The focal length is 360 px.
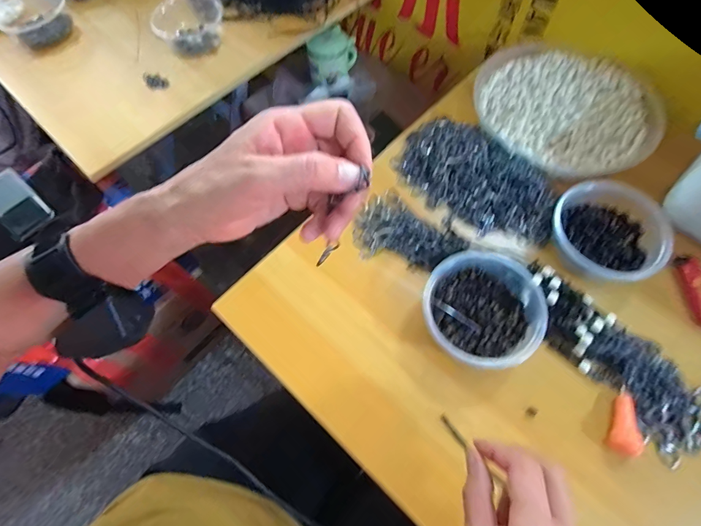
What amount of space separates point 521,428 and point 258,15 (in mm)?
720

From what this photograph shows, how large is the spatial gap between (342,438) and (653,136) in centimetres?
50.2

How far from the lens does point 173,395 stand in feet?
2.856

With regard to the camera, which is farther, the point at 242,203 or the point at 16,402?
the point at 16,402

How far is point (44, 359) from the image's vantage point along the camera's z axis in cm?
55.5

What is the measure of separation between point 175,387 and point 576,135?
0.941 meters

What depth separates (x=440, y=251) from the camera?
40.8 centimetres

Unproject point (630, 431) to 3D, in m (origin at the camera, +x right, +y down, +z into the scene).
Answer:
(0.245, 0.148, 0.320)

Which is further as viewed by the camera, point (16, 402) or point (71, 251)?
point (16, 402)

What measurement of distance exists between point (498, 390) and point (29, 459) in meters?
1.030

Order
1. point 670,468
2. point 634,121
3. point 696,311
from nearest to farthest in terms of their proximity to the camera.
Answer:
point 670,468
point 696,311
point 634,121

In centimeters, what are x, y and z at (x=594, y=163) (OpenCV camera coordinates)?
(29.2, -11.9, 43.5)

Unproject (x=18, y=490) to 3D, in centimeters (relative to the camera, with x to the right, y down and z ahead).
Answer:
(-72.2, 49.6, 79.4)

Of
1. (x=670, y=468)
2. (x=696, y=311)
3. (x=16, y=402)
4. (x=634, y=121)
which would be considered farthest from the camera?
(x=16, y=402)

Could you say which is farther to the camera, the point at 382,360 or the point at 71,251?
the point at 382,360

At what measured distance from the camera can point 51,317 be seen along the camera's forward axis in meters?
0.270

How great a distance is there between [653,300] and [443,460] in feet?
0.931

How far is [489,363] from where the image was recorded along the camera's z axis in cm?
32.8

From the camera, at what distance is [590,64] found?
494mm

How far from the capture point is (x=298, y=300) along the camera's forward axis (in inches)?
15.62

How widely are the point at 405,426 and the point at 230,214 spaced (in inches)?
9.71

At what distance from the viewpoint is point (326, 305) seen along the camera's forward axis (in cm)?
39.4

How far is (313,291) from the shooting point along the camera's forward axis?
40.1 cm
